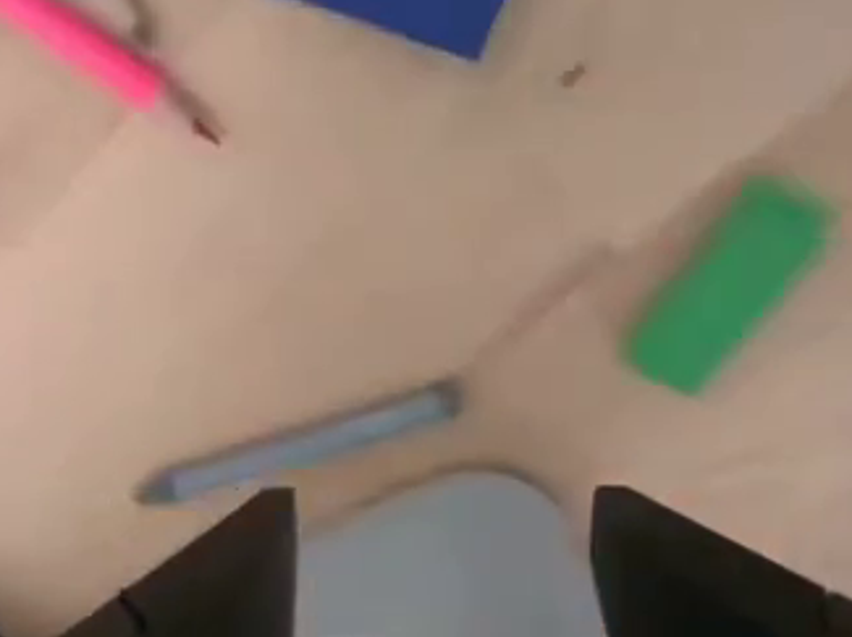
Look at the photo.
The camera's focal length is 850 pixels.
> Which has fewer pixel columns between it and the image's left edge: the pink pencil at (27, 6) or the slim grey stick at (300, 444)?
The pink pencil
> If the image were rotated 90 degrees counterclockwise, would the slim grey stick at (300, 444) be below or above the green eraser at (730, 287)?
Below
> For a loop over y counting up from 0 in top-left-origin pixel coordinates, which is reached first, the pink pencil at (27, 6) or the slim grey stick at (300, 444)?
The pink pencil
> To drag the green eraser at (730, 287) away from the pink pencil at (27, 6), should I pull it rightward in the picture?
Yes
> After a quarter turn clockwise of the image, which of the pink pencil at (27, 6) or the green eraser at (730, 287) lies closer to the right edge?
The pink pencil
